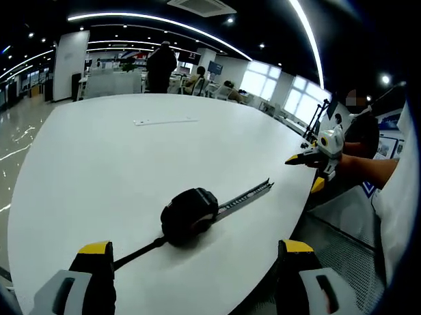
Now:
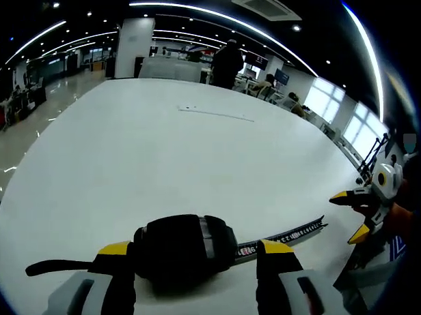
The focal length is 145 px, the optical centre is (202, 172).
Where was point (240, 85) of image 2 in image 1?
[176, 84]
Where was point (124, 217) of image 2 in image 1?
[134, 215]
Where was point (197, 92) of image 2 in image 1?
[142, 104]
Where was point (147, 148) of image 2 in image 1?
[125, 163]
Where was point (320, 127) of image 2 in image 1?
[259, 106]
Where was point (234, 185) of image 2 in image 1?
[196, 173]
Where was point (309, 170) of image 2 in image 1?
[251, 149]
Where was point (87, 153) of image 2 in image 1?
[79, 180]
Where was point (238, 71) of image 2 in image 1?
[172, 71]
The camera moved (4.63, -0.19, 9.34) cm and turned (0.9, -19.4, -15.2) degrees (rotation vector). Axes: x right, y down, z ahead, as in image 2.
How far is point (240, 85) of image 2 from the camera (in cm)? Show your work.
In image 1: (176, 84)
Lens distortion: too large to triangulate
Estimated depth ~ 306.4 cm
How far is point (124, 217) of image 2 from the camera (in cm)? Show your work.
In image 1: (134, 215)
Lens distortion: too large to triangulate
Estimated depth ~ 15.7 cm
